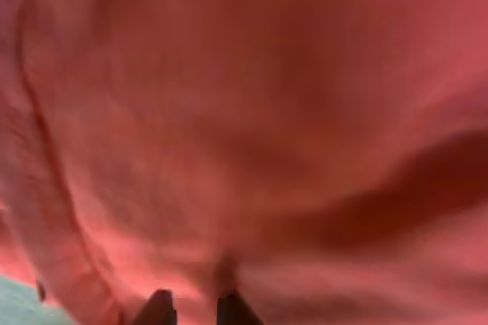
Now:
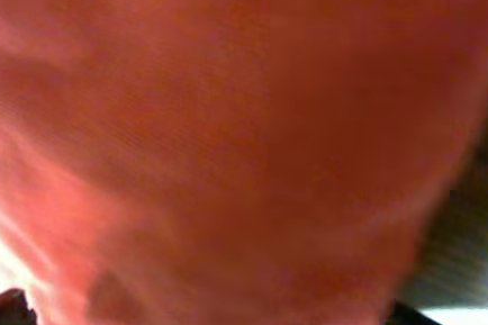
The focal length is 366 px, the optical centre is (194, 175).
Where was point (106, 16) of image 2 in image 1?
out of view
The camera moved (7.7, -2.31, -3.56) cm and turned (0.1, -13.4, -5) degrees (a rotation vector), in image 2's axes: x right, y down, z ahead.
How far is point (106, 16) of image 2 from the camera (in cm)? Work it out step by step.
In image 1: out of view, so can't triangulate
Depth by eye: about 8.7 cm
